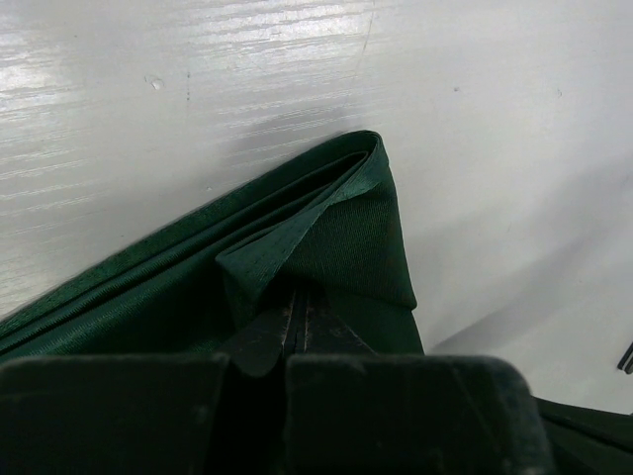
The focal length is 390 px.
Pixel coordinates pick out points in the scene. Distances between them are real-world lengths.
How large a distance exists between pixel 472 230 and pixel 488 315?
6.3cm

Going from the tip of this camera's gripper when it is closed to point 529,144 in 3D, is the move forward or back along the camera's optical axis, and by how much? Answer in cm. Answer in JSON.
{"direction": "forward", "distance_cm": 3.2}

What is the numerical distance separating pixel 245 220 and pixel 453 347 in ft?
0.495

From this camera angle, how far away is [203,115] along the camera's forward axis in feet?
0.381

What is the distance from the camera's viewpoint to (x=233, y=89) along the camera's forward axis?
0.117 metres

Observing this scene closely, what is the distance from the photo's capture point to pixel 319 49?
0.123m

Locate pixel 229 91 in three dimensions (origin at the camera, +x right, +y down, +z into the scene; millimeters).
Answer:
(-27, -46, 117)

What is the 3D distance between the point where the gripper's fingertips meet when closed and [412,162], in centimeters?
6.6

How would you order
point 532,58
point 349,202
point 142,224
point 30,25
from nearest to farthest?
point 30,25 < point 142,224 < point 349,202 < point 532,58

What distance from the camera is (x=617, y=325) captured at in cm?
30.5

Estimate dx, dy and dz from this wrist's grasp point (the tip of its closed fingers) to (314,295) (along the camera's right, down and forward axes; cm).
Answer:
(0.4, 0.0, -3.0)

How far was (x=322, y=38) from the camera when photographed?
0.401ft

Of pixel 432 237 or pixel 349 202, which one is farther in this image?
pixel 432 237

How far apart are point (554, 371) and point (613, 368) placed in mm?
97

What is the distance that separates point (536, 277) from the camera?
22.9 cm

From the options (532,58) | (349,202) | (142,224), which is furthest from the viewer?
(532,58)

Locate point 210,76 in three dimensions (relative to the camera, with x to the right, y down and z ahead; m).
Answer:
(-0.032, -0.049, 0.113)

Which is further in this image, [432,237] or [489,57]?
[432,237]

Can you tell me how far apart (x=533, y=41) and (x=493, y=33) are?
0.024m

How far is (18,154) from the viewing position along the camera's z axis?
0.330 ft

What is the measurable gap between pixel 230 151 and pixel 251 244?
3.1cm

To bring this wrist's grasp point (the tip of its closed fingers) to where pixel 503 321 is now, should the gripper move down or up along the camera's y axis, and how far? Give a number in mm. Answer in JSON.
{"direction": "down", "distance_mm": 31}

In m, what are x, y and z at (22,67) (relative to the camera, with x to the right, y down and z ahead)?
(-0.073, -0.043, 0.094)

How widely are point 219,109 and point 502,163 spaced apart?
0.430 ft

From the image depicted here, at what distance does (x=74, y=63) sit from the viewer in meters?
0.098

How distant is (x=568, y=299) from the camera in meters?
0.255
